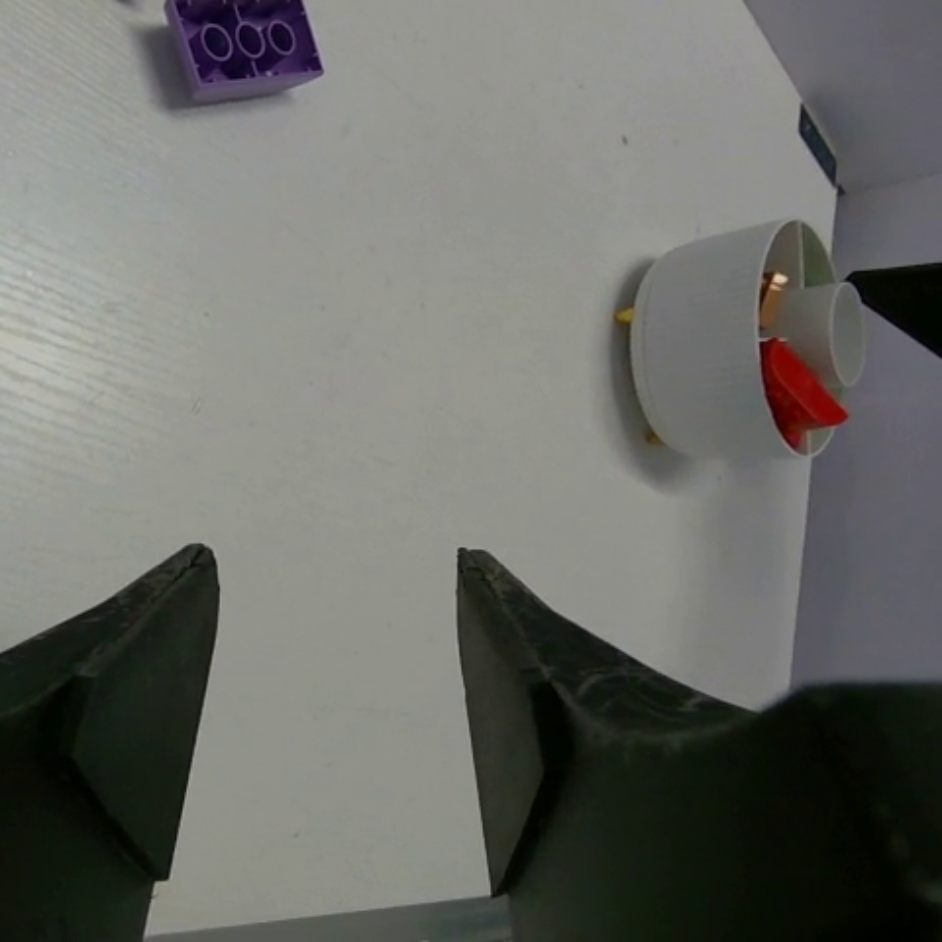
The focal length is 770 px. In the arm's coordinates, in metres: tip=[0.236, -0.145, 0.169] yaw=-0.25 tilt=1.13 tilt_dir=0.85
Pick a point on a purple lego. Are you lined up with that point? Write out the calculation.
Purple lego: pixel (244, 48)
Spot straight below the gripper: (31, 542)
Gap right in the image ~ 0.070 m
Gap up in the image ~ 0.195 m
Image right, in the arm's axes = (cos(yaw), sin(yaw)) = (cos(-0.25), sin(-0.25)) = (0.969, -0.247)
Image up, in the arm's axes = (-sin(yaw), cos(yaw)) = (0.247, 0.969)
Move = gap right * image right + gap up * image up = 0.070 * (0.969, -0.247) + 0.195 * (0.247, 0.969) = (0.116, 0.172) m
New position = tip + move = (0.236, -0.145) + (0.116, 0.172) = (0.352, 0.027) m
Distance to move = sqrt(0.116**2 + 0.172**2) = 0.207 m
Lined up (within 0.02 m)? 0.207 >= 0.02, so no
